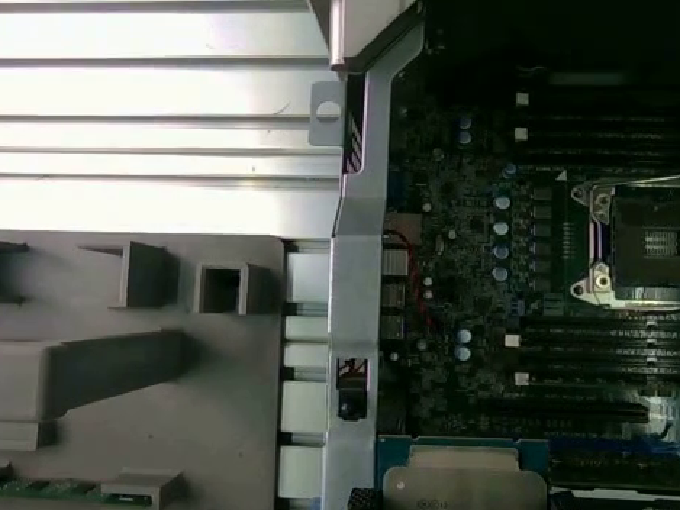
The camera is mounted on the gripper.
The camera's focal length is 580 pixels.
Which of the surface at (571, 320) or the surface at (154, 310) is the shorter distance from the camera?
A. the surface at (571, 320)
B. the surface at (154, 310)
A
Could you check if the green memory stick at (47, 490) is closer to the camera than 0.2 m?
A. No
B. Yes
A
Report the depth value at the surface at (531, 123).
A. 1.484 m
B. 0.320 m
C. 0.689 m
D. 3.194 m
B
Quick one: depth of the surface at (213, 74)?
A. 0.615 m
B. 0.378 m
B
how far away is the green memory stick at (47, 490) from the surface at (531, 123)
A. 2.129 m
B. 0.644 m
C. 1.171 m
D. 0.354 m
D
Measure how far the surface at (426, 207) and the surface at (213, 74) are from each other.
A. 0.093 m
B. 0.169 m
B
